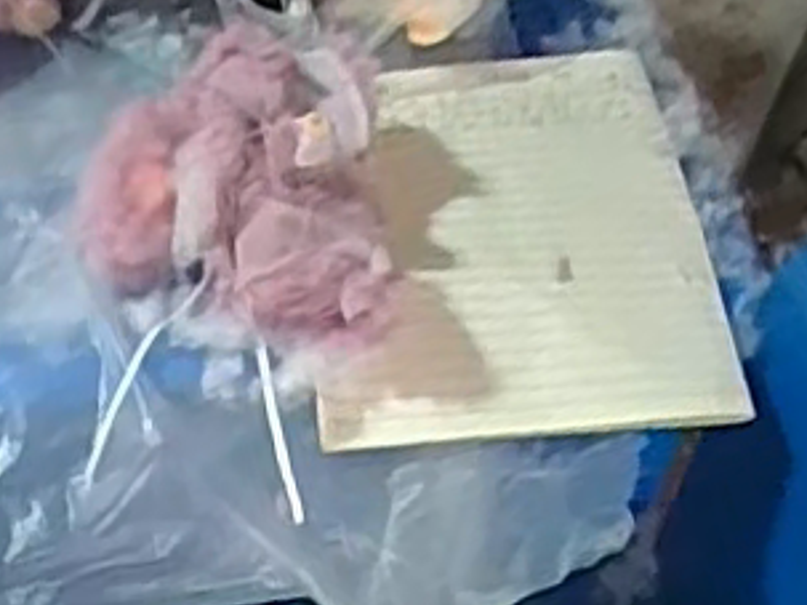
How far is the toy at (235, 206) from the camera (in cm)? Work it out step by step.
Edge pixels: (244, 17), (246, 340)
Actual size ≈ 12.8 cm
Size in pixels = √((246 − 244)² + (340 − 17)²) = 323 px
Focal length ≈ 1520 px
Distance = focal length × actual size / size in pixels = 1520 × 12.8 / 323 = 60.2 cm
